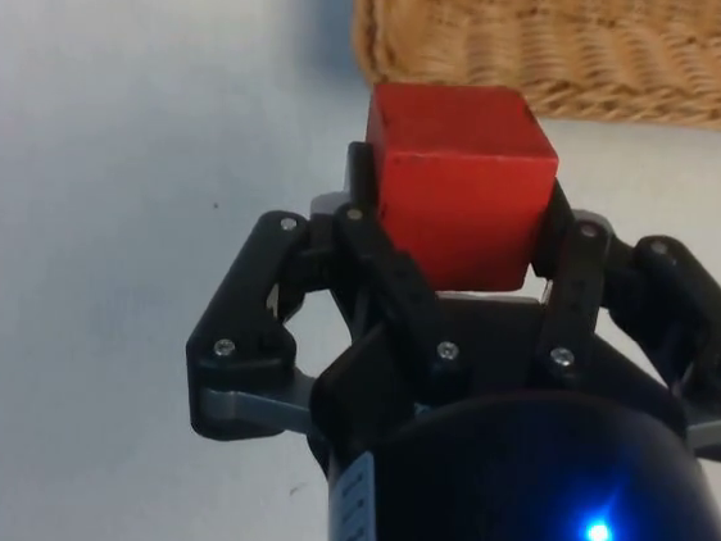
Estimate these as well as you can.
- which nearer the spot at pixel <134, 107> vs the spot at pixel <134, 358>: the spot at pixel <134, 107>
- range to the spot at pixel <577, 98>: 34.7 centimeters
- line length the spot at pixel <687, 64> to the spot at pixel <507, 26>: 8.6 centimeters
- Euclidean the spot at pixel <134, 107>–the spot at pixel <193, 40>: 4.7 centimeters
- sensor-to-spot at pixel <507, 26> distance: 36.6 centimeters
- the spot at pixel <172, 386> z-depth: 49.9 centimeters
